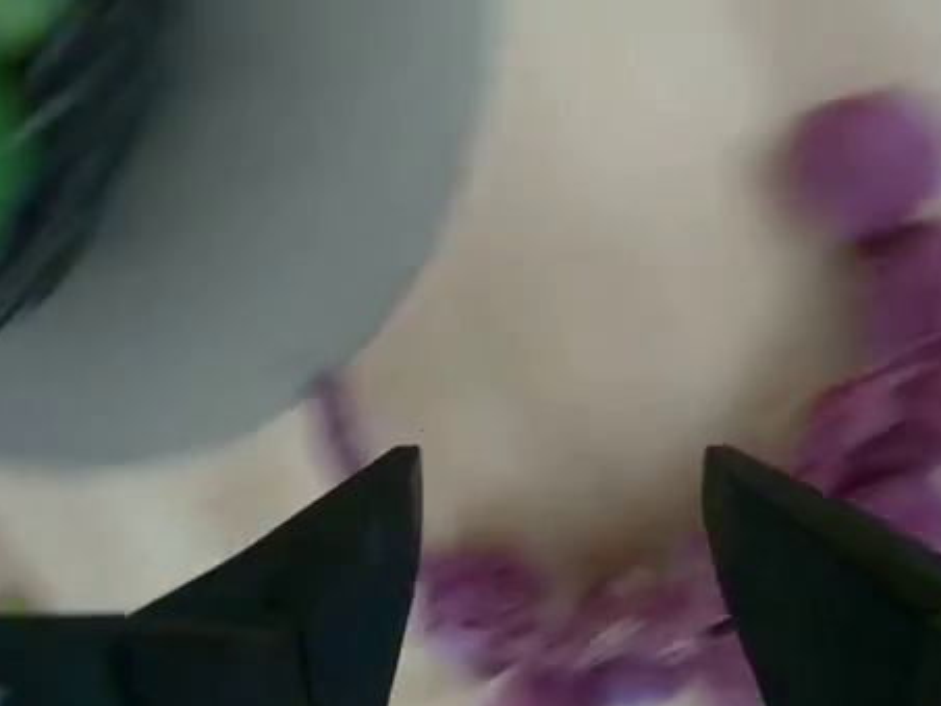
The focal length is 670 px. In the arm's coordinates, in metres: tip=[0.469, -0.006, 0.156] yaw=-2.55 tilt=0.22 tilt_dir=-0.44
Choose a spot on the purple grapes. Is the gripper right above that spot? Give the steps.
Purple grapes: pixel (906, 395)
Where the gripper would land: (564, 351)
Gap right in the image ~ 0.103 m
Gap up in the image ~ -0.004 m
Image right, in the arm's axes = (cos(yaw), sin(yaw)) = (cos(-2.55), sin(-2.55)) = (-0.830, -0.558)
Image up, in the arm's axes = (-sin(yaw), cos(yaw)) = (0.558, -0.830)
Move = gap right * image right + gap up * image up = 0.103 * (-0.830, -0.558) + (-0.004) * (0.558, -0.830) = (-0.088, -0.054) m
New position = tip + move = (0.469, -0.006) + (-0.088, -0.054) = (0.381, -0.060) m
Distance to move = sqrt((-0.088)**2 + (-0.054)**2) = 0.103 m
Lined up (within 0.02 m)? 0.103 >= 0.02, so no
